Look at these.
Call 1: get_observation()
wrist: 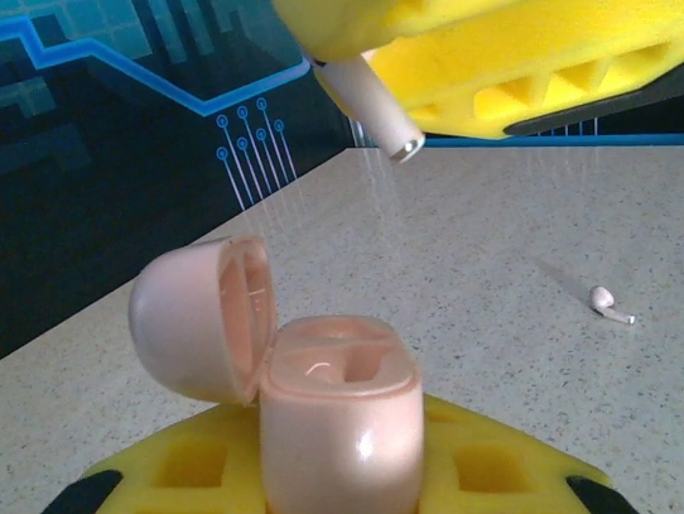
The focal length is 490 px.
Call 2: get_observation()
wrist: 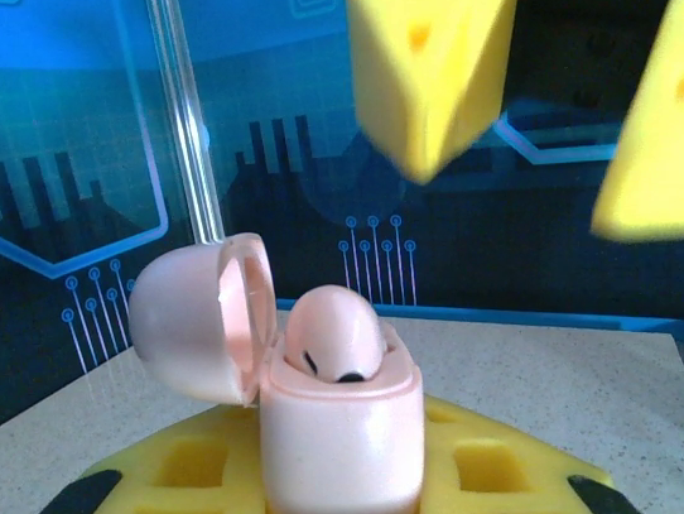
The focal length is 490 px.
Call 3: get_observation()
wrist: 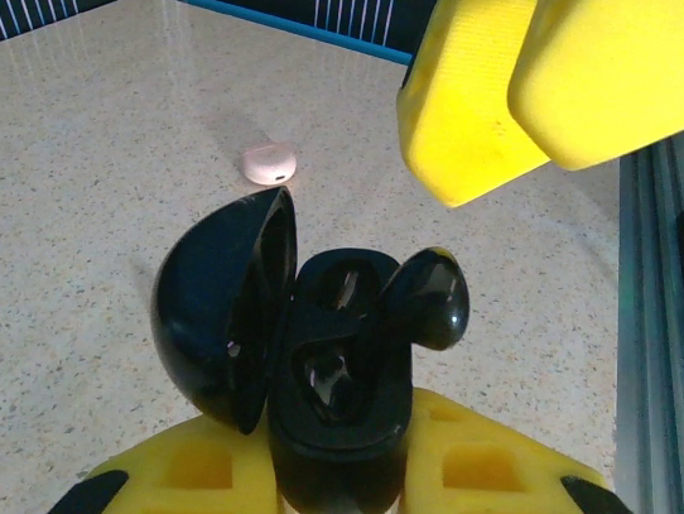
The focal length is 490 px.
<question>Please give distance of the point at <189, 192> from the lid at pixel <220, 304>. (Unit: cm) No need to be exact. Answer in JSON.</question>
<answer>{"result_cm": 37}</answer>
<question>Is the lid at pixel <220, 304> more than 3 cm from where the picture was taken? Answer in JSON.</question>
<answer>{"result": true}</answer>
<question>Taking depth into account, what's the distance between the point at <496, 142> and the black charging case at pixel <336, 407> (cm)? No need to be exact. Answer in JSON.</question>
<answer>{"result_cm": 6}</answer>
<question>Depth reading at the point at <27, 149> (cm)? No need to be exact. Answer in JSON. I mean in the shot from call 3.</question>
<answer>{"result_cm": 42}</answer>
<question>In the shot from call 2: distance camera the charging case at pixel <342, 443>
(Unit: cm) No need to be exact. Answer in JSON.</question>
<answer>{"result_cm": 5}</answer>
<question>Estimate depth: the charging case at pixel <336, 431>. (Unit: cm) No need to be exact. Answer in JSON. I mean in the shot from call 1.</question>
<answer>{"result_cm": 5}</answer>
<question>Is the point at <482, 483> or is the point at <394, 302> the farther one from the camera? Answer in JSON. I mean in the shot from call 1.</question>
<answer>{"result": "point at <394, 302>"}</answer>
